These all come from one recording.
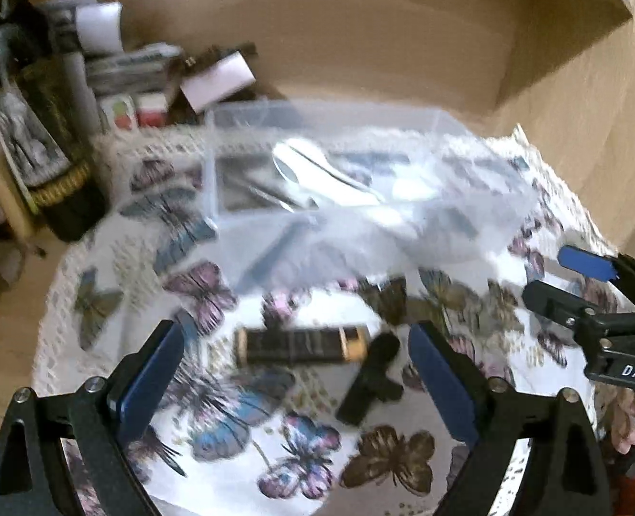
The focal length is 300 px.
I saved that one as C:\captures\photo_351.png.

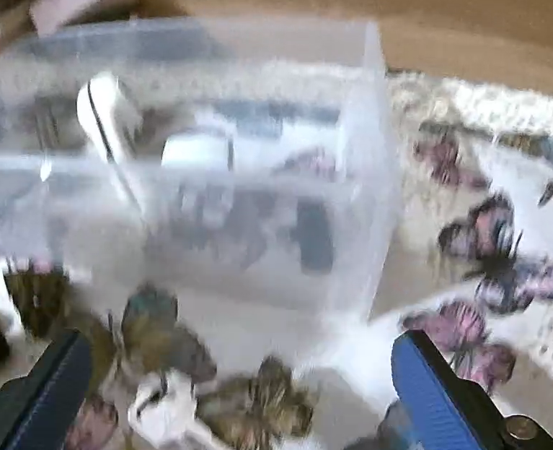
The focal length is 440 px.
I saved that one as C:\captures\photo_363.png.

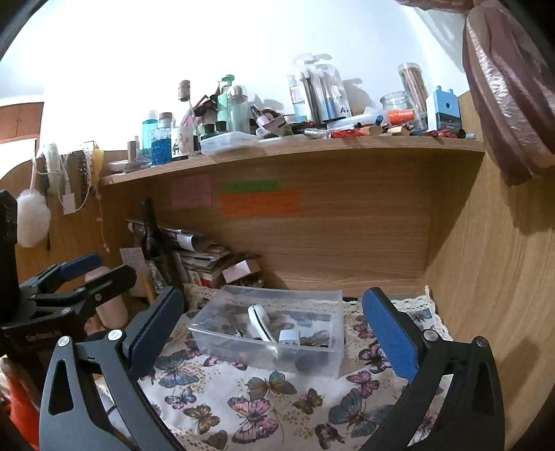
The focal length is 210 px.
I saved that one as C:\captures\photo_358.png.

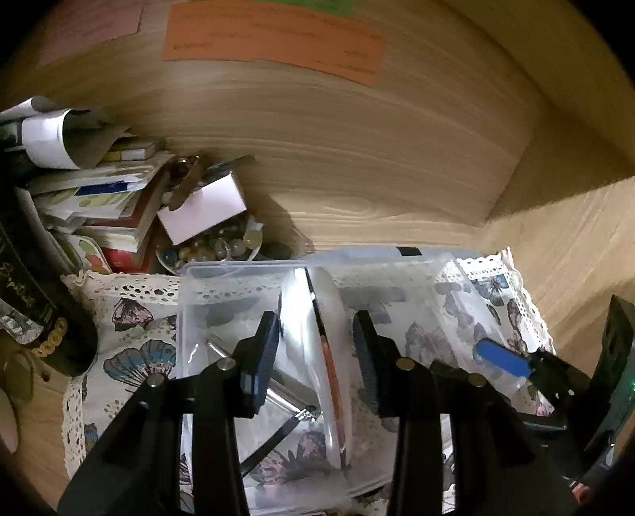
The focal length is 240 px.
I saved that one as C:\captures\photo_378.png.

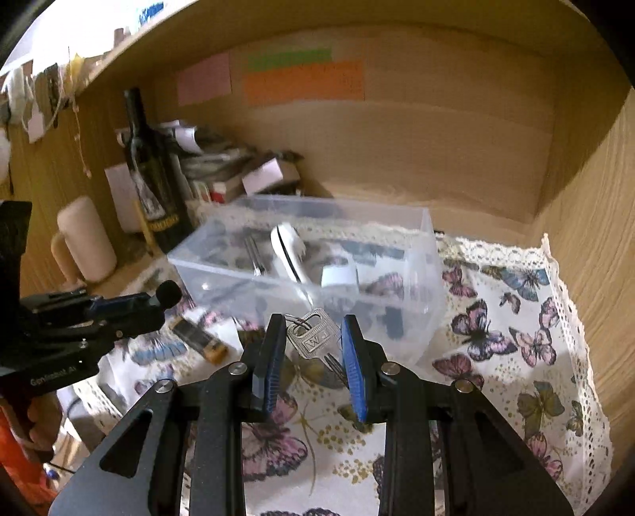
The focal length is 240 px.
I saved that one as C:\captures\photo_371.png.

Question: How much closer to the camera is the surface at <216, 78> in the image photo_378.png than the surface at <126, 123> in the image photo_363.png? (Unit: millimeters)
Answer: 98 millimetres.

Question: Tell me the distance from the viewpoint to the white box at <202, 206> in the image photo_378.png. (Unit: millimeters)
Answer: 177 millimetres.

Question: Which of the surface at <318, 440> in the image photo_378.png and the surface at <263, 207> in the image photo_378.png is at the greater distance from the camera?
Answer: The surface at <263, 207> in the image photo_378.png.

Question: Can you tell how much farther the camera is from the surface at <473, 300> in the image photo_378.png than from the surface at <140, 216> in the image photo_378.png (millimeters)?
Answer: 166 millimetres.

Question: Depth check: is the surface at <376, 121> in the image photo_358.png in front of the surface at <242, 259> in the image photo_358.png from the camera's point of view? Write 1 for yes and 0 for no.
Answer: 1

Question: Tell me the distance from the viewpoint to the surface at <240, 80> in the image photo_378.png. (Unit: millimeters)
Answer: 170 millimetres.

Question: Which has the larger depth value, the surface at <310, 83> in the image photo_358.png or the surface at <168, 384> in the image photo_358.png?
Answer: The surface at <310, 83> in the image photo_358.png.

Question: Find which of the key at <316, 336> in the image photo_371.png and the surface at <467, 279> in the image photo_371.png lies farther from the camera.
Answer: The surface at <467, 279> in the image photo_371.png.

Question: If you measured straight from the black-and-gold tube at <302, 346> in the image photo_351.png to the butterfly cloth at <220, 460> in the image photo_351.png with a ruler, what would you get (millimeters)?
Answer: 81 millimetres.

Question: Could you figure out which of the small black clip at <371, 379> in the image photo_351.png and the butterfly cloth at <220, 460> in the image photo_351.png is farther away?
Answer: The small black clip.

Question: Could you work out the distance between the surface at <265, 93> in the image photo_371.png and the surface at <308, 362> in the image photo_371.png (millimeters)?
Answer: 407 millimetres.

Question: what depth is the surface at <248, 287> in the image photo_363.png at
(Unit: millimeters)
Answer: 191 millimetres.

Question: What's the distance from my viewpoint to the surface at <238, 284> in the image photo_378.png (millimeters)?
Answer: 202 millimetres.

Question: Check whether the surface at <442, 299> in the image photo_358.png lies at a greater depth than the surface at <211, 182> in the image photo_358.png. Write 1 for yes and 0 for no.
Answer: 0

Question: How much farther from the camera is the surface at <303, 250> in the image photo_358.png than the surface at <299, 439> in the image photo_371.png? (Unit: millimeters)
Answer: 370 millimetres.

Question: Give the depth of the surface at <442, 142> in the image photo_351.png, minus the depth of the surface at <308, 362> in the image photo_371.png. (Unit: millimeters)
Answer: 94 millimetres.

